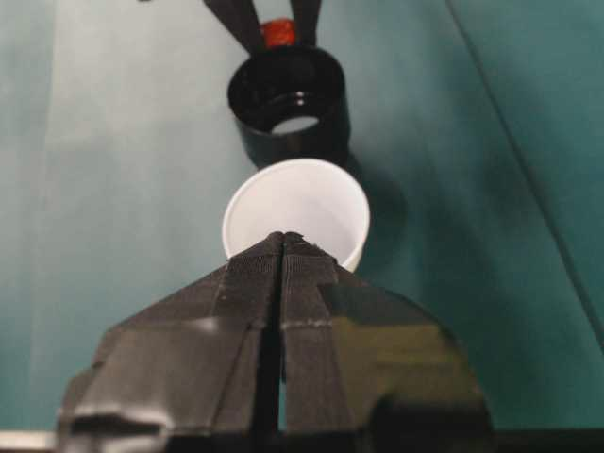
distance from camera to the cup at (294, 212)? No need to be exact. Use a full sentence. Relative to the camera, the cup at (294, 212) sits at a depth of 353 mm.
What's the depth to the holder at (290, 99)? No need to be exact. Use a full sentence. From the lens, the holder at (290, 99) is about 393 mm away.
From this vantage point, how far off is the surface at (427, 270)? No need to be exact. Use a full sentence. The image puts the surface at (427, 270) at a depth of 362 mm.
